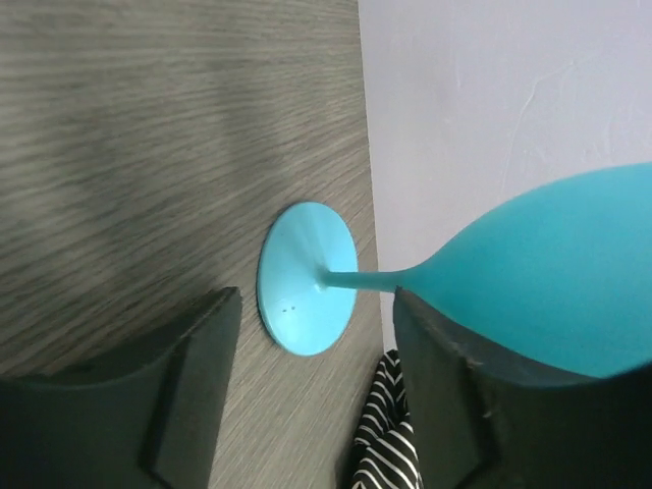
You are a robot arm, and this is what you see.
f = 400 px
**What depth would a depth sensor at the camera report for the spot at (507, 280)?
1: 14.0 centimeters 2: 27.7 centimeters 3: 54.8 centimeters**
1

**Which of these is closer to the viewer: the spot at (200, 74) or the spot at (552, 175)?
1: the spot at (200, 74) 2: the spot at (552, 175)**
1

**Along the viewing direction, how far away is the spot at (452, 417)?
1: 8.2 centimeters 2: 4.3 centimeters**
1

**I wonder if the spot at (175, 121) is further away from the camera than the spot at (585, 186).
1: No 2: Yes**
1

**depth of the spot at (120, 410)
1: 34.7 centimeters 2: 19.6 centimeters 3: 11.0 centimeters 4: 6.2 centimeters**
4

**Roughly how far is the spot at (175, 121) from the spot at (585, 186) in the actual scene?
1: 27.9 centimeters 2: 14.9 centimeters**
2

